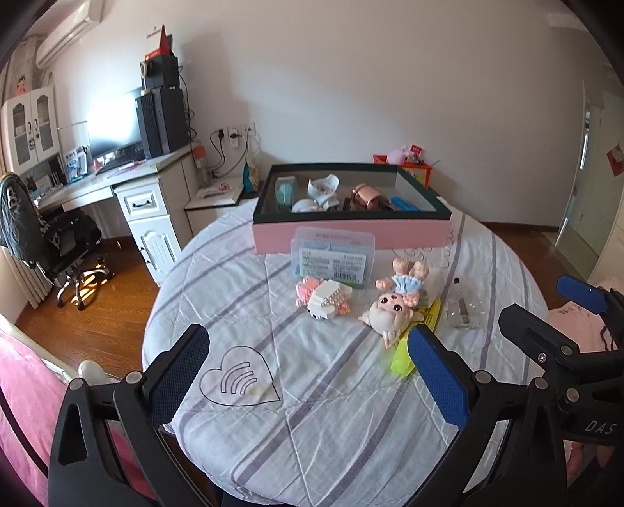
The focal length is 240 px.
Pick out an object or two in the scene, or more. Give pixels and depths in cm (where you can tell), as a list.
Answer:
- glass bottle (464,310)
- clear plastic case (332,257)
- doll (394,304): 20.8 cm
- table (312,410): 15.9 cm
- heart drawing (240,376): 18.3 cm
- yellow highlighter (402,360): 17.6 cm

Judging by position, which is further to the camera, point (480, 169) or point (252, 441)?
point (480, 169)

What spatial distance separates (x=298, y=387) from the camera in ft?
0.574

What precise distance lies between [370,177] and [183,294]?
437mm

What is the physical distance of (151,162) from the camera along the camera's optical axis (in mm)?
946

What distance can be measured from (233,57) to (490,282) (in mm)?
1580

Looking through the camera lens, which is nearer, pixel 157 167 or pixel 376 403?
pixel 376 403

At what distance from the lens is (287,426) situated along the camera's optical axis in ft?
0.484

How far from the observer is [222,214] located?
1.204 m

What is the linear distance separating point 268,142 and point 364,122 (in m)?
0.612

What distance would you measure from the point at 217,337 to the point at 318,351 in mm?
99

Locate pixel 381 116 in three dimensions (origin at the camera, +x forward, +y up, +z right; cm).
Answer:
(127.0, 88.0, 47.1)

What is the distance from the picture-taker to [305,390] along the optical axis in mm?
172

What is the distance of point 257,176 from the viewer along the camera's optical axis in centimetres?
136.4

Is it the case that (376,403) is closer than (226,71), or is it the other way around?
(376,403)

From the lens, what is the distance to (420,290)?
214mm

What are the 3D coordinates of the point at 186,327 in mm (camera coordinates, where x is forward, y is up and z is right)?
(224, -74, -128)

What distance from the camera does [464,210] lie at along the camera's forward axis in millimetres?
1668
